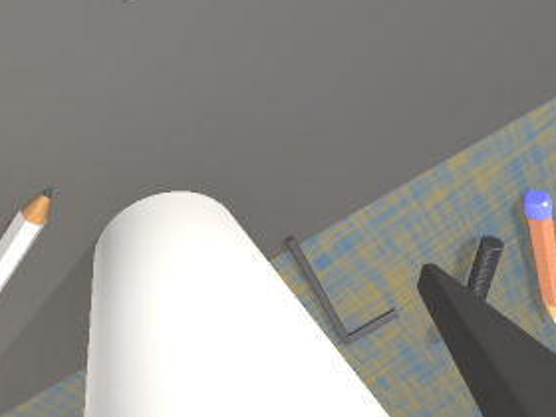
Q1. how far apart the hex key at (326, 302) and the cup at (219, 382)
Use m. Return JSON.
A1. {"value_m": 0.111}

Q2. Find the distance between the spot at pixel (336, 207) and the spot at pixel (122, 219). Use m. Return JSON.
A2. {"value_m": 0.071}

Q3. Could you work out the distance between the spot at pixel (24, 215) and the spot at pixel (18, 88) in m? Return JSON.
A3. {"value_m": 0.033}

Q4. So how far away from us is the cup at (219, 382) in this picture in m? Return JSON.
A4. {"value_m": 0.090}

